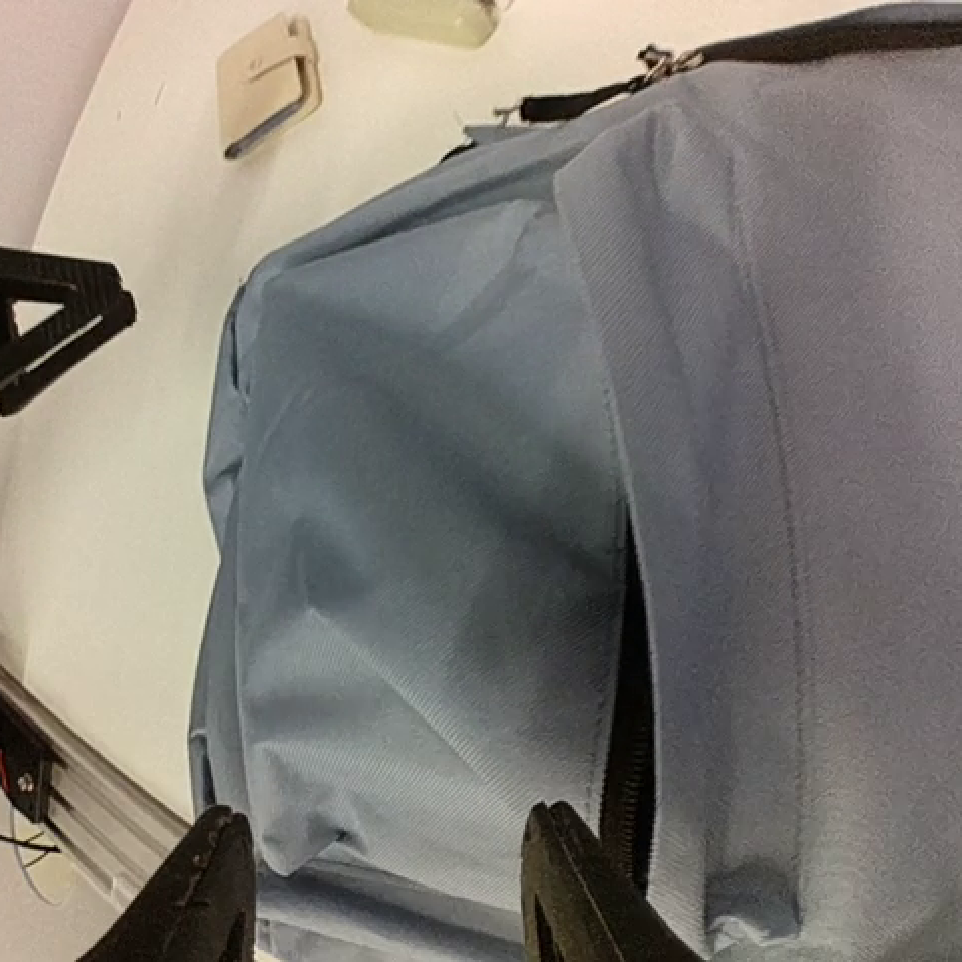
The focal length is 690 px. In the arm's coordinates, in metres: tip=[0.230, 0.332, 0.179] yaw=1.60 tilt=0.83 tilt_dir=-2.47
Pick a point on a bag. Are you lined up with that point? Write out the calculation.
Bag: at (715, 323)
Where the gripper would land if it went straight down: (576, 738)
Error right in the image ≈ 0.039 m
Error up in the image ≈ 0.106 m
Image right, in the arm's axes = (cos(yaw), sin(yaw)) = (cos(1.60), sin(1.60)) = (-0.029, 1.000)
Image up, in the arm's axes = (-sin(yaw), cos(yaw)) = (-1.000, -0.029)
Move = error right * image right + error up * image up = 0.039 * (-0.029, 1.000) + 0.106 * (-1.000, -0.029) = (-0.107, 0.036) m
Target = tip + move = (0.230, 0.332) + (-0.107, 0.036) = (0.123, 0.368) m
Length of the move = sqrt((-0.107)^2 + 0.036^2) = 0.113 m
Lined up (within 0.02 m)? 0.113 >= 0.02, so no
